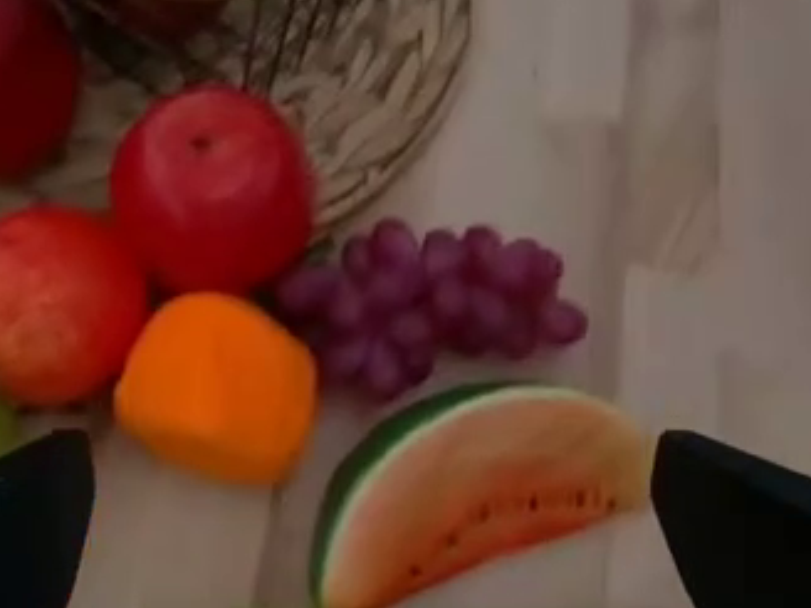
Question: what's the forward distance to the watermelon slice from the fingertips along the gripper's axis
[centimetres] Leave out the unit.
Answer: 17.3

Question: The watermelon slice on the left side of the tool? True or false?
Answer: False

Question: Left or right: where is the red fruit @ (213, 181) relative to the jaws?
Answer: left

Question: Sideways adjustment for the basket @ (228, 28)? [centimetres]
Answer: 5.3 to the left

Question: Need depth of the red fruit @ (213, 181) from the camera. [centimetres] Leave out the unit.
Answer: 28.0

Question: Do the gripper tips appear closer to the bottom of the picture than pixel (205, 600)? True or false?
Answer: False

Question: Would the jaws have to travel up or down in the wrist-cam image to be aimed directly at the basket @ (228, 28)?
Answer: up

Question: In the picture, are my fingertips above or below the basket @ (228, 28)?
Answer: Below

